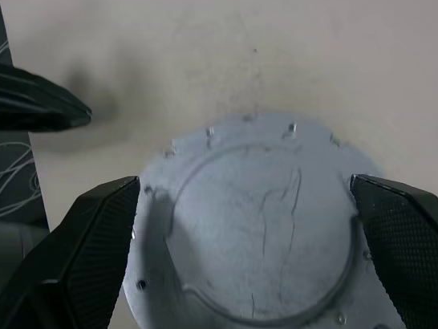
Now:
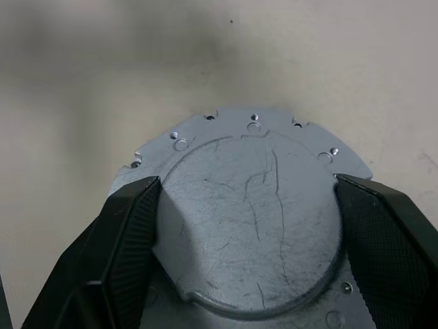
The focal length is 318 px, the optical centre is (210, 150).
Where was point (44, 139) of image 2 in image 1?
[97, 163]
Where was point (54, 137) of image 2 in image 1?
[105, 161]
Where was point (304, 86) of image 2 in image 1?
[336, 108]
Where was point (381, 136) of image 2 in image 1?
[419, 154]
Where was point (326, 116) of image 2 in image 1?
[359, 136]
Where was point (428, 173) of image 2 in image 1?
out of view
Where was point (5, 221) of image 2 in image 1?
hidden
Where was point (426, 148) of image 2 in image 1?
out of view
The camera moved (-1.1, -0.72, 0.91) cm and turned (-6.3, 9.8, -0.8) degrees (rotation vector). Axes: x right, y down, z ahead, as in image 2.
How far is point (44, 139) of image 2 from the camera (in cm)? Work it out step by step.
Same point in image 1: (97, 163)
Lens distortion: small
With the camera's turn undone = (97, 163) rotated by (6.3, -9.8, 0.8) degrees = (31, 125)
Parallax in y = 125 - 139 = -14 px
Pixels from centre = 125 - 150 = -25 px
Depth = (focal length * move down - pixels from centre * move ahead) / parallax = (318 * (-0.72) - (-25) * 0.91) / (-14) = (-228.96 - (-22.75)) / (-14) = -206.21 / (-14) = 14.7 cm
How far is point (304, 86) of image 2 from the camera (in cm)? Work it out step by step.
Same point in image 1: (336, 108)
Lens distortion: small
With the camera's turn undone = (336, 108) rotated by (6.3, -9.8, 0.8) degrees = (279, 76)
Parallax in x = 279 - 304 = -25 px
Pixels from centre = 279 - 210 = 69 px
Depth = (focal length * move right - pixels from centre * move ahead) / parallax = (318 * (-1.1) - 69 * 0.91) / (-25) = (-349.8 - 62.79) / (-25) = -412.59 / (-25) = 16.5 cm
